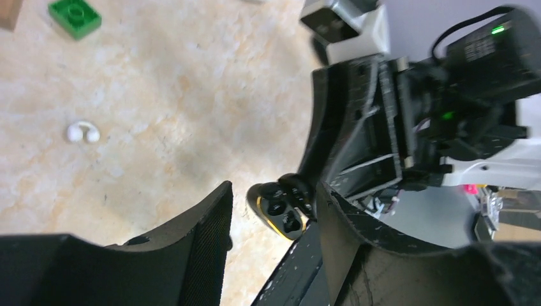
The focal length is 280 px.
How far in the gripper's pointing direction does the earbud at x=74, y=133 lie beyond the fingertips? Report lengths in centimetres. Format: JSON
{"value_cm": 11.1}
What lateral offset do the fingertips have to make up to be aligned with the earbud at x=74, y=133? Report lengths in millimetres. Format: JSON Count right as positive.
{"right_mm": -203}
